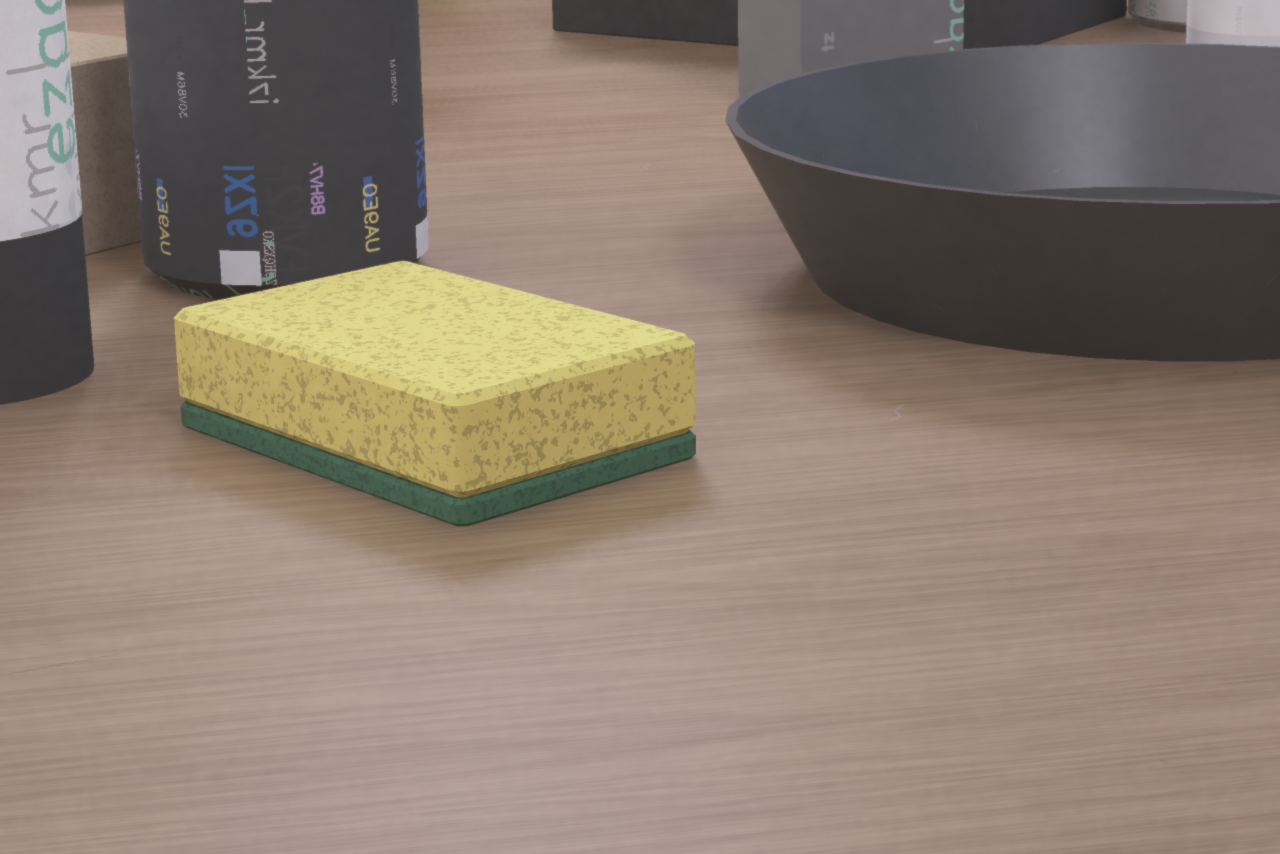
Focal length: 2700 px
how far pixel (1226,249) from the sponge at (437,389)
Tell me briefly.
They're about 203 millimetres apart.

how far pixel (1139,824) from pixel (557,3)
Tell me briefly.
They're about 828 millimetres apart.

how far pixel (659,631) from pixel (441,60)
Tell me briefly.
They're about 667 millimetres apart.

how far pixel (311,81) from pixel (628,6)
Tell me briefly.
They're about 471 millimetres apart.

